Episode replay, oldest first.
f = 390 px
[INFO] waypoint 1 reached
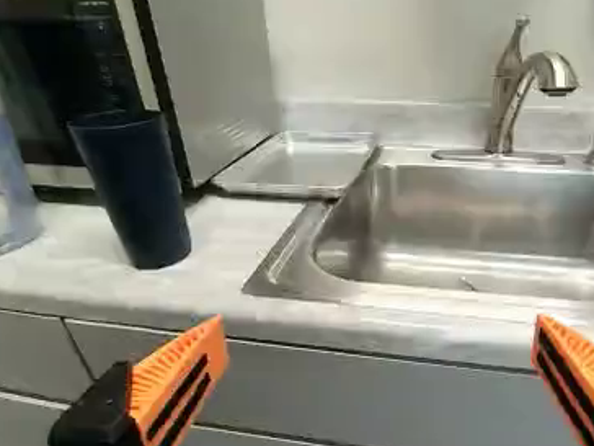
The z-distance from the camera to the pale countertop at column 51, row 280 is 49.7 centimetres.
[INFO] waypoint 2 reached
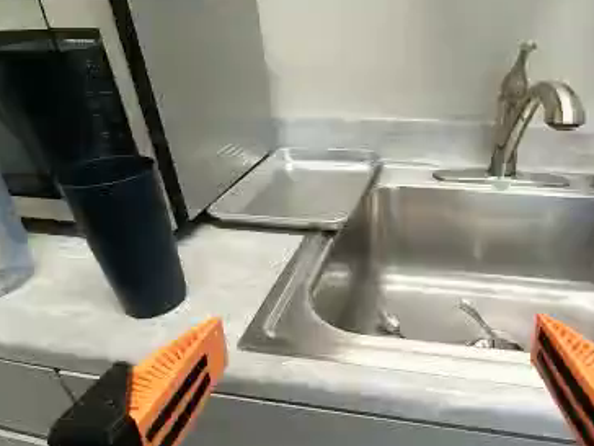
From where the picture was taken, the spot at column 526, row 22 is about 66.2 centimetres away.
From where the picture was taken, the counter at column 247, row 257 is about 56.4 centimetres away.
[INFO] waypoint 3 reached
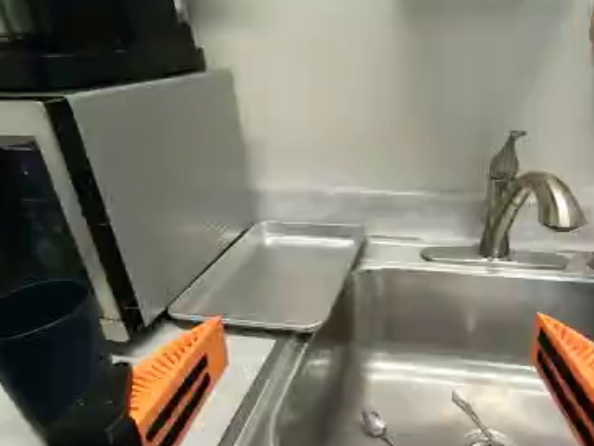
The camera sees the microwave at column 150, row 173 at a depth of 54.7 centimetres.
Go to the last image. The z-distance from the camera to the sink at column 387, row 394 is 66.2 centimetres.
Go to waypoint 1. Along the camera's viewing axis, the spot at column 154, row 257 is 48.6 centimetres out.
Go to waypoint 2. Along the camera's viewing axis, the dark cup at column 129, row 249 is 43.5 centimetres out.
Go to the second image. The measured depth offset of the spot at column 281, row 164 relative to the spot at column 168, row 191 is 29.9 centimetres.
